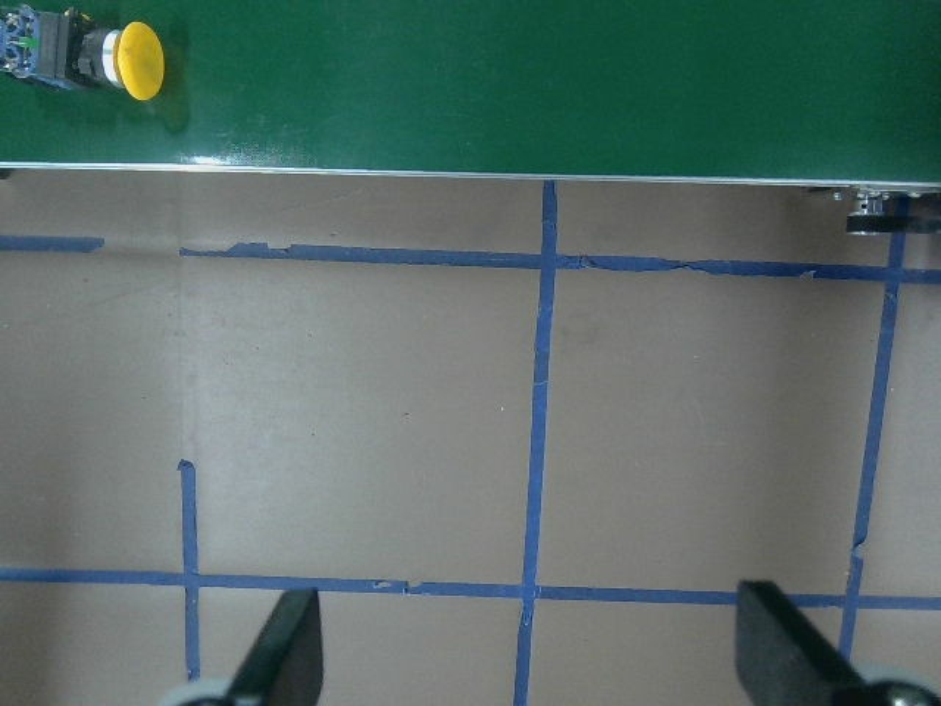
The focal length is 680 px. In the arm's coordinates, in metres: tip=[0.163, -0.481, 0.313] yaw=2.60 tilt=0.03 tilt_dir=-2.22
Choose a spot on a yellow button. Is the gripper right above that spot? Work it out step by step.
Yellow button: at (138, 43)
Where the gripper would land: (490, 399)
Error right in the image ≈ -0.185 m
Error up in the image ≈ 0.211 m
Image right, in the arm's axes = (cos(yaw), sin(yaw)) = (cos(2.60), sin(2.60)) = (-0.857, 0.516)
Image up, in the arm's axes = (-sin(yaw), cos(yaw)) = (-0.516, -0.857)
Move = error right × image right + error up × image up = -0.185 × (-0.857, 0.516) + 0.211 × (-0.516, -0.857) = (0.050, -0.276) m
Goal = tip + move = (0.163, -0.481) + (0.050, -0.276) = (0.213, -0.757) m
Length of the move = √(0.050² + (-0.276)²) = 0.280 m
Lined up (within 0.02 m)? 0.280 ≥ 0.02, so no
